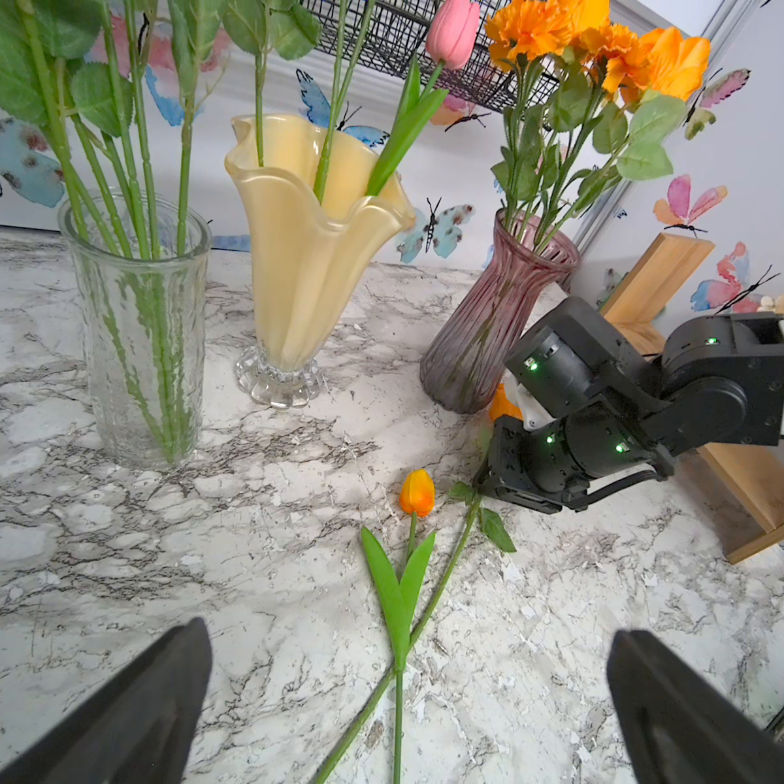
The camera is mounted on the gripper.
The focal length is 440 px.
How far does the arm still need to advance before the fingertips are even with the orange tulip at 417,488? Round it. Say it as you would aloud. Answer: Twenty-eight centimetres
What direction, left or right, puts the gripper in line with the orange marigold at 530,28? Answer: Right
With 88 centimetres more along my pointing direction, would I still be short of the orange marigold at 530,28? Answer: No
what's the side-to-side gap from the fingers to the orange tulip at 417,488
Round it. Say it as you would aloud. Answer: One centimetre to the right
